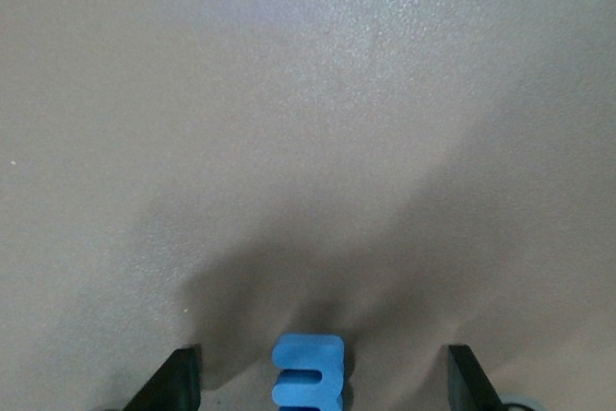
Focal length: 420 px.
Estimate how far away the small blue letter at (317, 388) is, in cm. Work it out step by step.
Real size ≈ 2.3 cm
Endpoints: (273, 388), (343, 388)
Size in the image = 343 − 273 = 70 px
Depth = focal length × real size ÷ size in the image = 420 × 2.3 ÷ 70 = 13.8 cm
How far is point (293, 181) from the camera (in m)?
0.140
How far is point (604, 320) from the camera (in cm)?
14.6
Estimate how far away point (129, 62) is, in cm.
13.4
